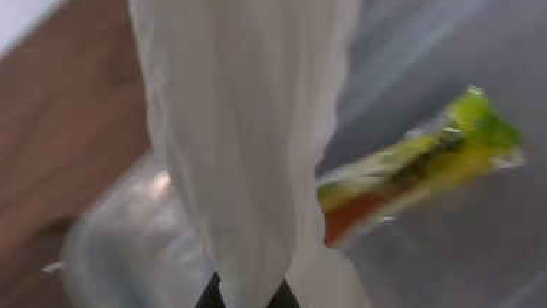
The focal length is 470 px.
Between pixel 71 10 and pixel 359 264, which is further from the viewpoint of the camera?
pixel 71 10

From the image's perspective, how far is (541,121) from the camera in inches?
9.01

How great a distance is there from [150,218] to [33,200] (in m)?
0.09

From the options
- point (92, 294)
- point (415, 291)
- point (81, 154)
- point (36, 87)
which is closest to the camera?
point (415, 291)

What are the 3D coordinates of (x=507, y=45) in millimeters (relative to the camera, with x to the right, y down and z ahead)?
(117, -55, 240)

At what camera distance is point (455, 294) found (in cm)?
22.2

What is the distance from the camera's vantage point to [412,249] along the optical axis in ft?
0.76

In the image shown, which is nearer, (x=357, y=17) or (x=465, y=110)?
(x=465, y=110)

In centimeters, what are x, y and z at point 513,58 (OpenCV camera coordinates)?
(11.9, -4.8, 23.9)

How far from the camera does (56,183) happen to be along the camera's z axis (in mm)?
300

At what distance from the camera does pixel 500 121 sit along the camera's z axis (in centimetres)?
22.5

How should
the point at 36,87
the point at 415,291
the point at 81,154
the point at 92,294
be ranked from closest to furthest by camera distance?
the point at 415,291 → the point at 92,294 → the point at 81,154 → the point at 36,87

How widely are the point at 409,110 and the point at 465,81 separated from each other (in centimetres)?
3.1

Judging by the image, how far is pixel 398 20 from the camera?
262mm

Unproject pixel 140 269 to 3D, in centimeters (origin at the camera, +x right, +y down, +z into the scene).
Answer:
(-7.7, 6.7, 26.7)

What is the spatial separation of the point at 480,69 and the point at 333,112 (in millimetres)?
76

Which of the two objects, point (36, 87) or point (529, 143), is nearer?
point (529, 143)

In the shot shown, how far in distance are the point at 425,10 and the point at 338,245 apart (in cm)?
13.5

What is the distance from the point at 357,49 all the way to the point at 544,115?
98mm

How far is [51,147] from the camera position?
0.31 metres

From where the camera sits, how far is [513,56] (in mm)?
239

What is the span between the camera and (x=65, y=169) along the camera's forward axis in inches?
11.85

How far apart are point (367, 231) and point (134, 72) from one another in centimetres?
18.1
